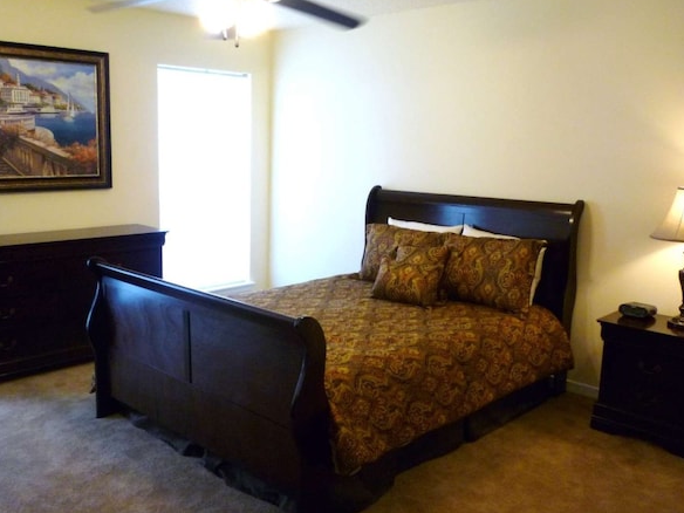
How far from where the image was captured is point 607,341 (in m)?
3.51

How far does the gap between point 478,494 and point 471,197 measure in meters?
2.14

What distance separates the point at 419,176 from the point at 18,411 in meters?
3.01

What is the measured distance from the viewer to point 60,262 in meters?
4.08

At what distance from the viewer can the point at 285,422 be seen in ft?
8.29

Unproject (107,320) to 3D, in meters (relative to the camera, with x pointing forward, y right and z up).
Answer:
(3.45, -1.26, -0.34)

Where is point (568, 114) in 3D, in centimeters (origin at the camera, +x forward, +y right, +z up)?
(394, 138, 87)

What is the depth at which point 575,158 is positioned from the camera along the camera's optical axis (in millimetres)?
3933

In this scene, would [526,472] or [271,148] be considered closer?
[526,472]

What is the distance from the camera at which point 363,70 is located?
197 inches

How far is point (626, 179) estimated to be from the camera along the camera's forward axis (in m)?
3.75

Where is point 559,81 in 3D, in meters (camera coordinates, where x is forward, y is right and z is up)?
(3.96, 1.33, 1.07)

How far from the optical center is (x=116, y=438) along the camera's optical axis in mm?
3268

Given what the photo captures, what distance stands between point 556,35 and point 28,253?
3.49 metres

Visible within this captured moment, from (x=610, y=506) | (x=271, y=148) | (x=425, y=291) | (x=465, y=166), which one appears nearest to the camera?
(x=610, y=506)

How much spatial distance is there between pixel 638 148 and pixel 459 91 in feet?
4.15

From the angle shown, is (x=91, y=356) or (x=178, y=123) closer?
(x=91, y=356)

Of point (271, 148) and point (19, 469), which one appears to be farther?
point (271, 148)

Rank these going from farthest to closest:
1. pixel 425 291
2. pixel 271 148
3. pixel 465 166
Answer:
pixel 271 148
pixel 465 166
pixel 425 291

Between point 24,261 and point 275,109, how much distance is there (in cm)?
261

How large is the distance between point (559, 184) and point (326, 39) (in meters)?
2.29

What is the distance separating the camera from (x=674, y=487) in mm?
2974

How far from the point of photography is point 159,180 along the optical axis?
5.18 metres
